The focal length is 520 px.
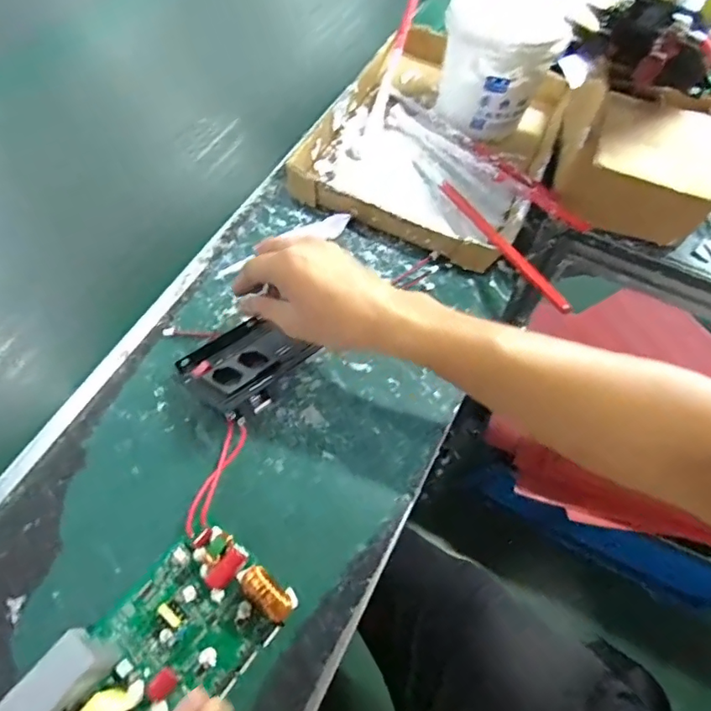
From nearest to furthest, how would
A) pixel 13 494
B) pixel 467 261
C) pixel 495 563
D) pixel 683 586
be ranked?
pixel 13 494
pixel 467 261
pixel 683 586
pixel 495 563

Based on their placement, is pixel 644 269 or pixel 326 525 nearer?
pixel 326 525

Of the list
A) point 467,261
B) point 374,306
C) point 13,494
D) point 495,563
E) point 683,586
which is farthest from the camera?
point 495,563

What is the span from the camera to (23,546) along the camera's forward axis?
1.208ft

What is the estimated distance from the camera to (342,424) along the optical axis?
43.1 centimetres

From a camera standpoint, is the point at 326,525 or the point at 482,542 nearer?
the point at 326,525

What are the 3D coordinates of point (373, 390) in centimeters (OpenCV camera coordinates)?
(1.5, 3.0, 44.7)

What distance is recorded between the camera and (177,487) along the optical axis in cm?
39.6

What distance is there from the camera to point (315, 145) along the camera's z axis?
565 millimetres

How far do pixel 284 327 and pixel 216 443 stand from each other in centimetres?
11.7

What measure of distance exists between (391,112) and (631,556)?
0.869m

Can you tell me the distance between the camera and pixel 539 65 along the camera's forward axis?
0.529 metres

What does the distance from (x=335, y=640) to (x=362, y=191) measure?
427 millimetres

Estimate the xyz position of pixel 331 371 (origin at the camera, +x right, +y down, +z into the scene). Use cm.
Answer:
(-2.2, 1.4, 45.3)

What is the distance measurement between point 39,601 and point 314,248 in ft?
1.014

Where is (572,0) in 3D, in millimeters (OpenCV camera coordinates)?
(214, -352, 521)

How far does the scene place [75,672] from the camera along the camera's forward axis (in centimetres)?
29.6

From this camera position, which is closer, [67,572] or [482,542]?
[67,572]

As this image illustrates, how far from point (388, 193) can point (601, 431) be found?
35.2 cm

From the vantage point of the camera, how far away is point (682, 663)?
3.119ft

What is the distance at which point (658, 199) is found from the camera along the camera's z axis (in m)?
0.443

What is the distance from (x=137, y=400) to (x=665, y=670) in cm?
105.6

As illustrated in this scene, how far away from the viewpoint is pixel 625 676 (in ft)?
1.666
